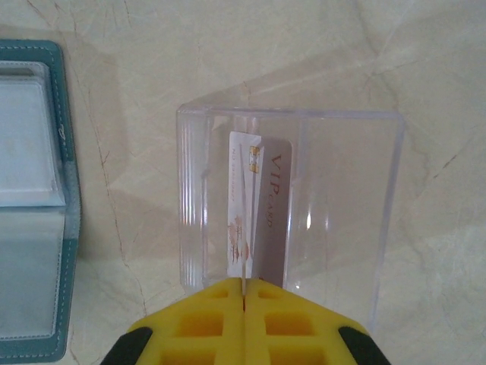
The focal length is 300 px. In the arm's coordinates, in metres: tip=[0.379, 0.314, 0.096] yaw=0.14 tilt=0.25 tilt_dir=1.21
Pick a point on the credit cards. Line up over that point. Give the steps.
Credit cards: pixel (258, 205)
Where the gripper would land: (226, 213)
Offset right in the picture ≈ 0.008 m
Offset up in the picture ≈ 0.022 m
Picture right, in the arm's axes = (cos(yaw), sin(yaw)) = (cos(0.14), sin(0.14)) = (0.990, 0.140)
Picture up, in the arm's axes = (-sin(yaw), cos(yaw)) = (-0.140, 0.990)
Move = offset right × picture right + offset up × picture up = 0.008 × (0.990, 0.140) + 0.022 × (-0.140, 0.990) = (0.005, 0.023) m
New position = tip + move = (0.379, 0.314) + (0.005, 0.023) = (0.384, 0.337) m
Length of the move = √(0.005² + 0.023²) = 0.024 m
Lined up before the move (within 0.02 m)? 0.024 ≥ 0.02, so no
